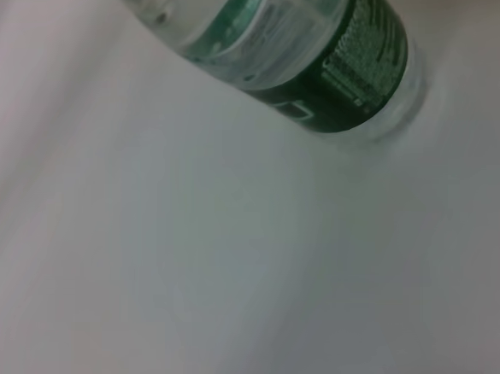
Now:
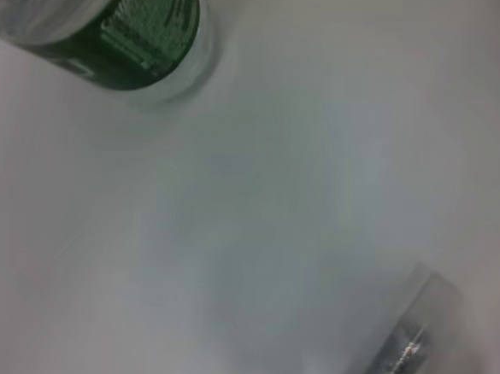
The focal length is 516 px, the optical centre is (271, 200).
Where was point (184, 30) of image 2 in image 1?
[394, 65]
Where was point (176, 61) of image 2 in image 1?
[386, 96]
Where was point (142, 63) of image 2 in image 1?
[355, 100]
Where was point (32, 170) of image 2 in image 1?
[251, 218]
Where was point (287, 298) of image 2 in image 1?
out of view
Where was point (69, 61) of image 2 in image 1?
[293, 103]
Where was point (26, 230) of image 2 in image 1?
[247, 273]
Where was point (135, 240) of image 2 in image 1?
[347, 281]
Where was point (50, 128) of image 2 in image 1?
[267, 179]
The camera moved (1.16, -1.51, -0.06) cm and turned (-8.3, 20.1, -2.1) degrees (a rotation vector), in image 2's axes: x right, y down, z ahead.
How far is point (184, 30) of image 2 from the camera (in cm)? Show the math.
In image 1: (394, 65)
Lens distortion: small
Without the rotation = (394, 65) rotated by (8.3, -20.1, 2.1) degrees = (218, -14)
Shift in y = -14 - 30 = -44 px
Pixels from centre = -14 - 200 = -214 px
Depth = (focal length * move down - pixels from centre * move ahead) / shift = (516 * (-1.51) - (-214) * (-0.06)) / (-44) = (-779.16 - 12.84) / (-44) = -792 / (-44) = 18.0 cm
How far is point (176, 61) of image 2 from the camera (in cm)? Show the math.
In image 1: (386, 96)
Lens distortion: small
Without the rotation = (386, 96) rotated by (8.3, -20.1, 2.1) degrees = (209, 18)
Shift in y = 18 - 61 = -43 px
Pixels from centre = 18 - 200 = -182 px
Depth = (focal length * move down - pixels from centre * move ahead) / shift = (516 * (-1.51) - (-182) * (-0.06)) / (-43) = (-779.16 - 10.92) / (-43) = -790.08 / (-43) = 18.4 cm
